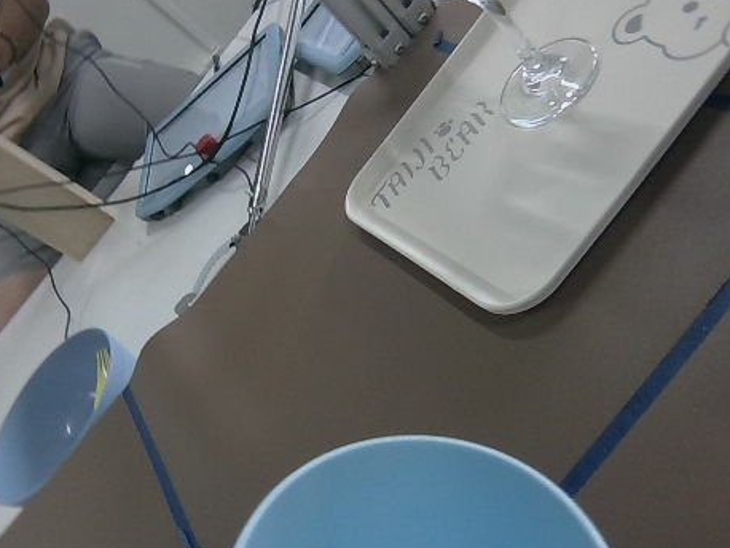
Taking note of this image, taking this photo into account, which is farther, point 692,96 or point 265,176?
point 265,176

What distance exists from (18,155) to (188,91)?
35.4 centimetres

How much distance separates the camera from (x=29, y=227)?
1.130 metres

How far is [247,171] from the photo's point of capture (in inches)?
37.77

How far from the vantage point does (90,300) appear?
107.7cm

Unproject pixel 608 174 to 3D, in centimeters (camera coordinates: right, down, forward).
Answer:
(13.6, -5.6, 41.8)

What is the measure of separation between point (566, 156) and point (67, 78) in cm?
127.2

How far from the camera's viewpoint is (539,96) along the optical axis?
1.600 ft

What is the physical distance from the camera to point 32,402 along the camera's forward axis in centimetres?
81.0

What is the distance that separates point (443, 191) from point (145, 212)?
66.2cm

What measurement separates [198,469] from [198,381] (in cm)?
8.1

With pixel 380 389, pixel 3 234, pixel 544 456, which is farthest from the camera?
pixel 3 234

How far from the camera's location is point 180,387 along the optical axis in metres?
0.594

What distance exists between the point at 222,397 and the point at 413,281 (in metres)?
0.178

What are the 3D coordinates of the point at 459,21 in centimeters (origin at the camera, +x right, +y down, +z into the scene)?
(7.6, -20.3, 60.5)

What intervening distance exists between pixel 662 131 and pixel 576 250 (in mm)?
86

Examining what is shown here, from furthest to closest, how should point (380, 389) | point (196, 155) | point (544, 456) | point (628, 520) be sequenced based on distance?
1. point (196, 155)
2. point (380, 389)
3. point (544, 456)
4. point (628, 520)

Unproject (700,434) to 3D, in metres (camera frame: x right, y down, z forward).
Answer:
(0.142, 0.068, 0.312)

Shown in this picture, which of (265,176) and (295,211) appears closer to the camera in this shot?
(295,211)

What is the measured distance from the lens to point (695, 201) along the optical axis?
1.228 feet

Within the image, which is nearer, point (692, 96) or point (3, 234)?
point (692, 96)

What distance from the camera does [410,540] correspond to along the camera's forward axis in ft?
0.607

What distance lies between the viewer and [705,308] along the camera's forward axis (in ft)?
1.117
